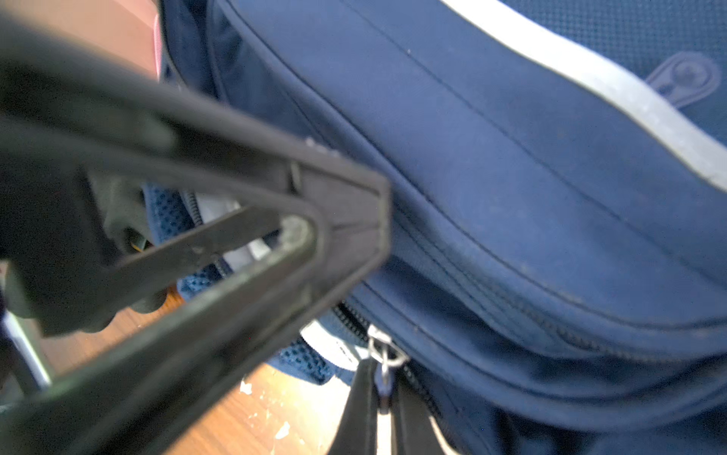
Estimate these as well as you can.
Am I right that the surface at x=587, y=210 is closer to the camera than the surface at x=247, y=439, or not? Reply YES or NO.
YES.
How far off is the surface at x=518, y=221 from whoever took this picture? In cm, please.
6.6cm.
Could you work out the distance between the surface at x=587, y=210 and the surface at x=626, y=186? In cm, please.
1.2cm.
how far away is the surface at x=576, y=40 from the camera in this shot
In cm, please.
8.4cm.
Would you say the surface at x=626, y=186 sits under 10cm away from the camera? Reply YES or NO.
YES.
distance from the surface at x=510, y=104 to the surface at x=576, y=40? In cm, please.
3.7cm.
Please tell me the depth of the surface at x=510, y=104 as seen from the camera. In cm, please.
7.5cm.
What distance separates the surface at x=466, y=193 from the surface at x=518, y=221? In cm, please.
1.5cm.
